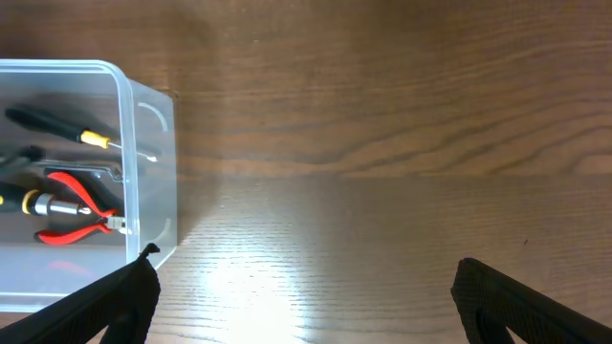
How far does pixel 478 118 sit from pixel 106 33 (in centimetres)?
37.7

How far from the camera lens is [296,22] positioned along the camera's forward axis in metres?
0.298

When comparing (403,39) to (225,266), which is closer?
(403,39)

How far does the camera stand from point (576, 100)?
0.290 metres

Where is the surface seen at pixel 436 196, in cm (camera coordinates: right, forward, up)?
(13.2, 30.6, -2.5)

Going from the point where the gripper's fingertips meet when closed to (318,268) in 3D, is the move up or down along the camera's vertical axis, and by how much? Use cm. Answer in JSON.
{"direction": "down", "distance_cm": 6.7}

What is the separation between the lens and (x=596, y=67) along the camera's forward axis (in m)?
0.286

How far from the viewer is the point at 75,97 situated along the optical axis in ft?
1.035

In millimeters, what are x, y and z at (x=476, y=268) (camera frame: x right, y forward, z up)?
(49, 87, -28)

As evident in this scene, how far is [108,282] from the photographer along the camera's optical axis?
0.074 metres

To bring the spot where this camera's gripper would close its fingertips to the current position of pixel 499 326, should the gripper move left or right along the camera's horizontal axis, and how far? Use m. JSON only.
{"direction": "right", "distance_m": 0.050}

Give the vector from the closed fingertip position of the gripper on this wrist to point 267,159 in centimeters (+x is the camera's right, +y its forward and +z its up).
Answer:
(-3.6, 21.7, 4.6)

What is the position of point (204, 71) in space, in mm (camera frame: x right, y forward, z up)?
(-98, 307, 99)

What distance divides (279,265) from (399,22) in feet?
0.875

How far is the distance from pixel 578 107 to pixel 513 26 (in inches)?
3.86

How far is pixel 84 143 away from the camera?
319 mm

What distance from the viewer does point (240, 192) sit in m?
0.316

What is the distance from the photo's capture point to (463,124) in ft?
0.977

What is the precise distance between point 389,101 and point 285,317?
0.246 m

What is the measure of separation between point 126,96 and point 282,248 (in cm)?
19.7

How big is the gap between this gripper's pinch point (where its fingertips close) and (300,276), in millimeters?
239

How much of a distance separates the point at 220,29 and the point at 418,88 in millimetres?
201

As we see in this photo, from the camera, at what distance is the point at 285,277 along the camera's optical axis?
12.69 inches
